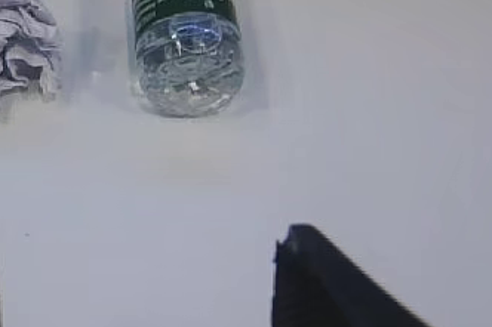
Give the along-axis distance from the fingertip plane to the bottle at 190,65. around 254mm
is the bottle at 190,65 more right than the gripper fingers yes
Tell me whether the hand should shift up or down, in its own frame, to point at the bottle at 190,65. down
